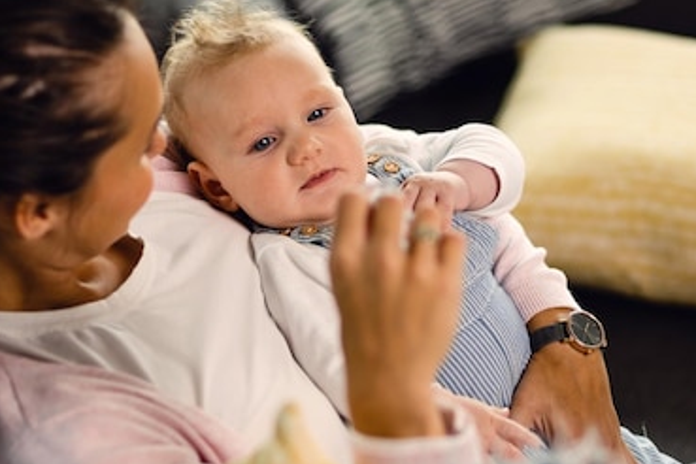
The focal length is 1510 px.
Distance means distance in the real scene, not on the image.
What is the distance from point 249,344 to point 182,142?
0.31 metres

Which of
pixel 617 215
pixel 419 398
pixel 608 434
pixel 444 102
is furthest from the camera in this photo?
pixel 444 102

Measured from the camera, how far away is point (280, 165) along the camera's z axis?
4.67 ft

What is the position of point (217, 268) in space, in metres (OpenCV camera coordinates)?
(-0.12, 0.03, 1.33)

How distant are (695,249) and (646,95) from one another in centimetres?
28

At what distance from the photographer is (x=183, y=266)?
1.31 metres

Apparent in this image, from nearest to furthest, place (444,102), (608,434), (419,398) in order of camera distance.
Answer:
(419,398), (608,434), (444,102)

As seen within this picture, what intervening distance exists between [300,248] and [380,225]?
0.42 m

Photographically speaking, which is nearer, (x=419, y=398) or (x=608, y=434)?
(x=419, y=398)

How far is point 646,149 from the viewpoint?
200 cm

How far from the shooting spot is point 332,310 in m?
1.32

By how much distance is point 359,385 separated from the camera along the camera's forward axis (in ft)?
3.15

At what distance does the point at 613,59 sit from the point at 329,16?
0.45 metres

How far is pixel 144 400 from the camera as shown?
1.14 metres

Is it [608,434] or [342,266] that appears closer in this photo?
[342,266]

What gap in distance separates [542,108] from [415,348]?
1.22 m

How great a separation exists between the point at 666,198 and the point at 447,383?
25.4 inches

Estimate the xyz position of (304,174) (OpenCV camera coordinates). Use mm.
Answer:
(-41, -54, 1419)

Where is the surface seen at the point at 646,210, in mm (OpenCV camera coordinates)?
(386, -28, 1961)

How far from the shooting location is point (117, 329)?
48.0 inches

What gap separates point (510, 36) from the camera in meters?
2.34

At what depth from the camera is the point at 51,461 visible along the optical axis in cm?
108

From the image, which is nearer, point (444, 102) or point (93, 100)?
point (93, 100)
